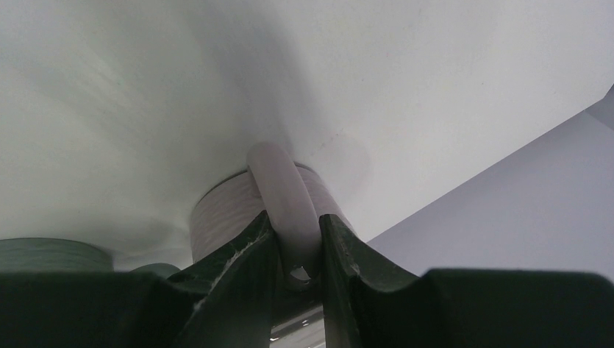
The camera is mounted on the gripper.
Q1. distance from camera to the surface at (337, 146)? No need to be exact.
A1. 8in

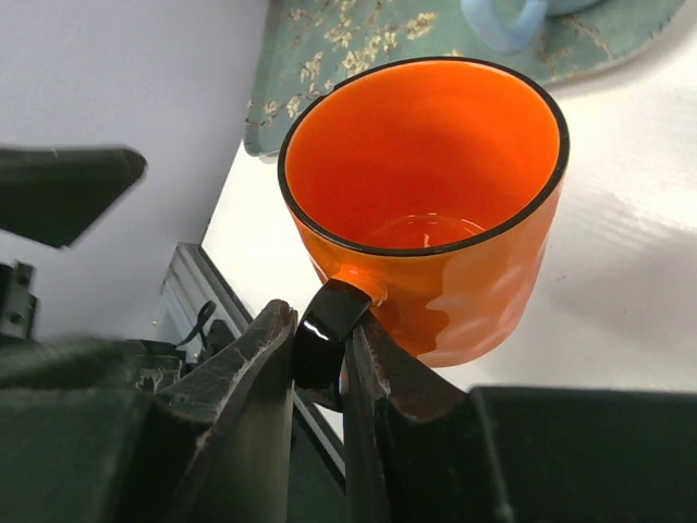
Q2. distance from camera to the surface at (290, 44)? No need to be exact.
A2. 21in

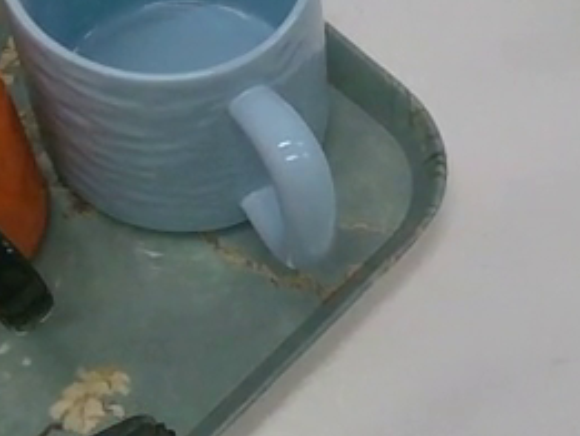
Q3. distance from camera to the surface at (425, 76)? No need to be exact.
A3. 15in

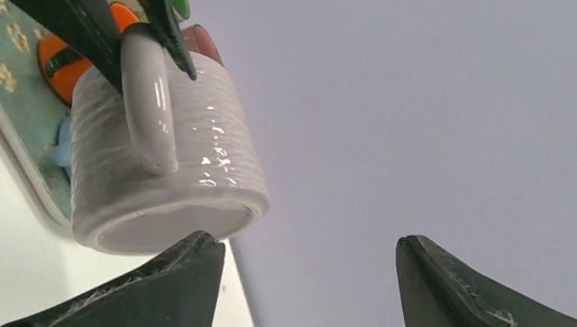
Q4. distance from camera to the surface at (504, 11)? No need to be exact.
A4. 28in

